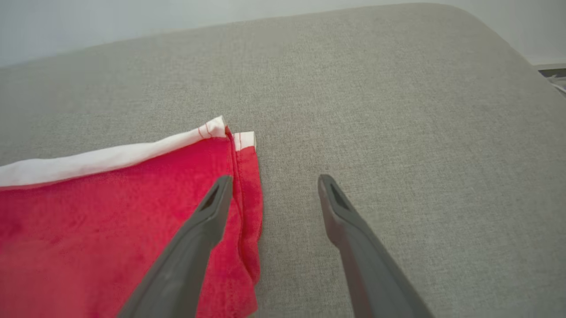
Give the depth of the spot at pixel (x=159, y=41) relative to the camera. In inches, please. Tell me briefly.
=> I'd say 11.6 inches.
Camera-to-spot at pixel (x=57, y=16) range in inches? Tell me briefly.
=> Approximately 16.0 inches.
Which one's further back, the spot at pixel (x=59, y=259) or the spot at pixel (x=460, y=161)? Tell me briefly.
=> The spot at pixel (x=460, y=161) is further.
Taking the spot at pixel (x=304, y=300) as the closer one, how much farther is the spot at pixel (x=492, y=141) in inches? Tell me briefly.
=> My estimate is 1.8 inches.
